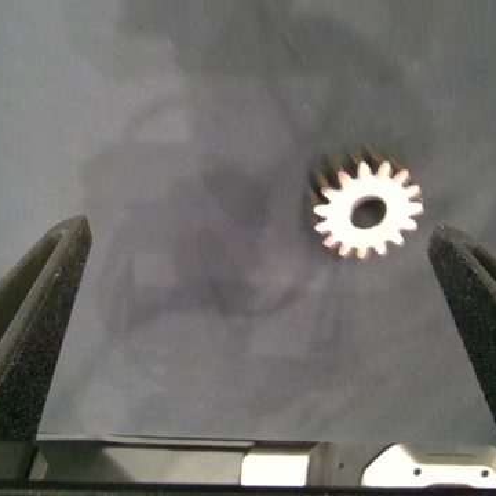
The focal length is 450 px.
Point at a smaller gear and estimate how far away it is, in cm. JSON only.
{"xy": [365, 204], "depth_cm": 18.6}
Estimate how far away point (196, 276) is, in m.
0.22
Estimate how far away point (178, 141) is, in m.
0.19
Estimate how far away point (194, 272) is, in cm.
22.3
